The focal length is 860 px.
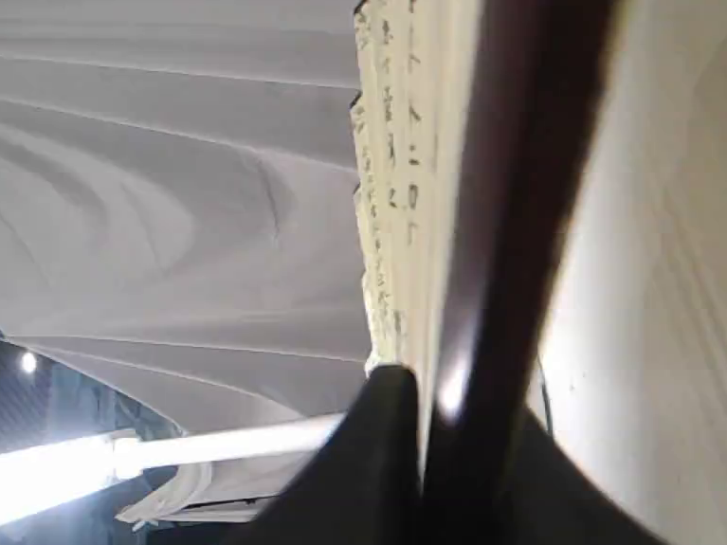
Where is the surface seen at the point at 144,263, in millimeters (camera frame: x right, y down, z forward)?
(-501, -22, 2057)

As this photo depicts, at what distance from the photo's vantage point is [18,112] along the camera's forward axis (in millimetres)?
1553

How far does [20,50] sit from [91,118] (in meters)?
0.198

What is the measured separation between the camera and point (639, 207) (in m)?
0.390

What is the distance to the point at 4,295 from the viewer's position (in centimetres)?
215.5

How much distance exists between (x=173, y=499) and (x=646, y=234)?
291.1 centimetres

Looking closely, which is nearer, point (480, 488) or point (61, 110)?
point (480, 488)

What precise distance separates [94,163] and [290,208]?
16.09 inches

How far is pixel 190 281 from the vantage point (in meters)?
2.141

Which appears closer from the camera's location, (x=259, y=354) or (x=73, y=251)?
(x=73, y=251)

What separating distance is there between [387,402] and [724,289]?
0.251 meters

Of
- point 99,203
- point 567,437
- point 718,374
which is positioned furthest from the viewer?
point 99,203

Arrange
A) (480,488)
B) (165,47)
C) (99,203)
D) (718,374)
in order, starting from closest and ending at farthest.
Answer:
(480,488) < (718,374) < (165,47) < (99,203)

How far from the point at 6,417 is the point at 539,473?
17.864 ft

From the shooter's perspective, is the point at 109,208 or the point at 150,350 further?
the point at 150,350

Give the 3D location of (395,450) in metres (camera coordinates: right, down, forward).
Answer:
(0.003, 0.019, 0.093)

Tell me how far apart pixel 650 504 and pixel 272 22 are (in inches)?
42.53

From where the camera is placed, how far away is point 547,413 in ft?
1.991

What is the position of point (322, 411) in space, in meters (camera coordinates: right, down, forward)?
(-0.125, 0.435, 2.771)

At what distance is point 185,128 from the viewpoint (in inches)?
61.59

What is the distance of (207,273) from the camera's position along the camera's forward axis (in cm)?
211.0

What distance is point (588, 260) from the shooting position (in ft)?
1.556

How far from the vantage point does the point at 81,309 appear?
2.230 metres
